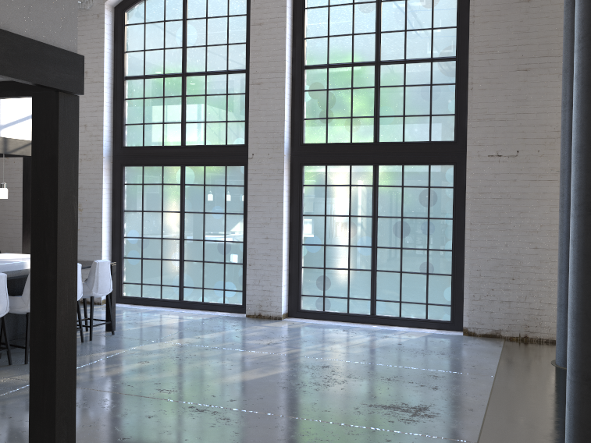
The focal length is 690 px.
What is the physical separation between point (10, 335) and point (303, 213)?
4.32 metres

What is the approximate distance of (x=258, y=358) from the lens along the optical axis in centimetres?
740

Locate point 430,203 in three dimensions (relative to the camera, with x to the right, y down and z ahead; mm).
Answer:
(1812, -248, 9394)

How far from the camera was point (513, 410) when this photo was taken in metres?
5.77

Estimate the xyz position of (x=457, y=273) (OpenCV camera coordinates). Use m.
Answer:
(2.14, 0.68, 9.24)

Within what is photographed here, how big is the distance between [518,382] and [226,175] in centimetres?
533

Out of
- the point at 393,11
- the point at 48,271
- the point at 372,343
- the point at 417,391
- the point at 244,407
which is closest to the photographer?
the point at 48,271

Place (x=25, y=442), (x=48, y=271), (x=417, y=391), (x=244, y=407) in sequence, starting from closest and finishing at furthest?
(x=48, y=271), (x=25, y=442), (x=244, y=407), (x=417, y=391)

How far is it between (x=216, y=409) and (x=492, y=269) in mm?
4612

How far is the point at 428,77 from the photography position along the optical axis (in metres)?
9.36

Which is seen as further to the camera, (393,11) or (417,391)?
(393,11)

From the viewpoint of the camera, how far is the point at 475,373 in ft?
23.0

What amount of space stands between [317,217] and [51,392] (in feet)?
22.6

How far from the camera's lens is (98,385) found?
6170 millimetres

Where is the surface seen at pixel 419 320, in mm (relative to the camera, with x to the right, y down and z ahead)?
(1666, 1327, 9418)

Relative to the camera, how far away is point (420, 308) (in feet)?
31.1

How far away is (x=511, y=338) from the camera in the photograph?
8.79 meters

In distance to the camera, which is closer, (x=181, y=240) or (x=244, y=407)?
(x=244, y=407)

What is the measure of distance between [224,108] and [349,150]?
2.07m

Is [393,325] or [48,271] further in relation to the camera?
[393,325]

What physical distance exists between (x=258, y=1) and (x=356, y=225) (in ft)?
11.4

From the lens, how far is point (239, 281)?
10.3 metres

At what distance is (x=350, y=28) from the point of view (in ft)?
31.8
